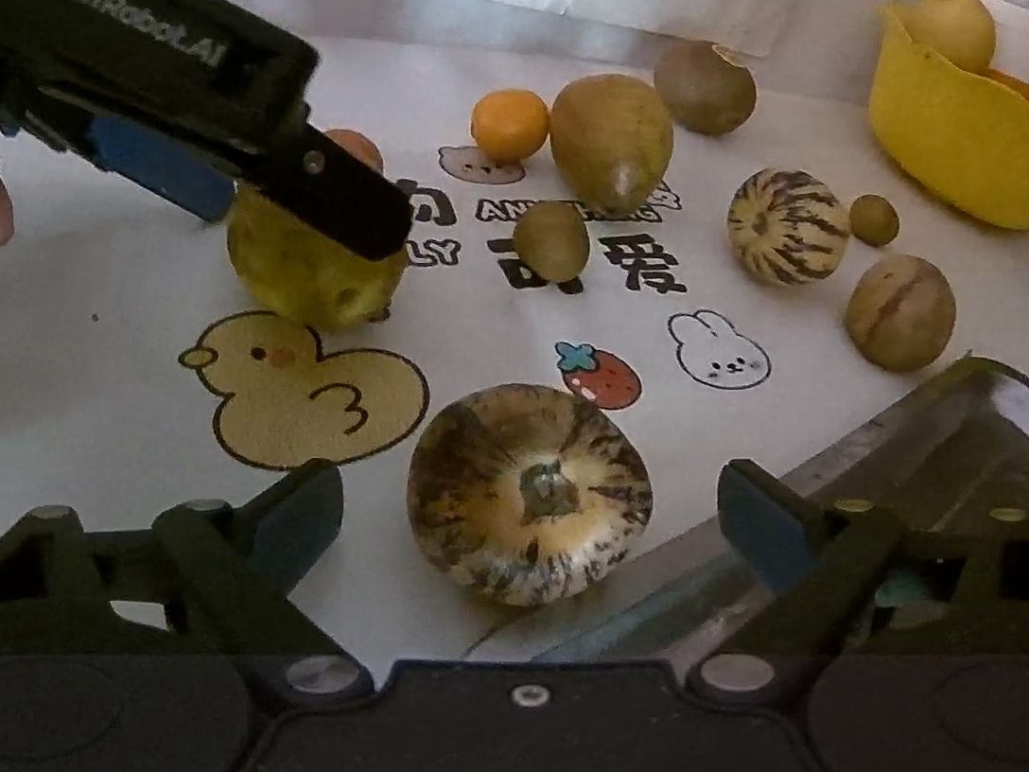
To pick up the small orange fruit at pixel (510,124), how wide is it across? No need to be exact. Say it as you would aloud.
three centimetres
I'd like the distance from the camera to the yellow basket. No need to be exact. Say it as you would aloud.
thirty-eight centimetres
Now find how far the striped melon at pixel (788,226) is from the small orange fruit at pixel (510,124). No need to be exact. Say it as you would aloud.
thirteen centimetres
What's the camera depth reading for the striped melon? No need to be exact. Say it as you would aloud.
twenty-seven centimetres
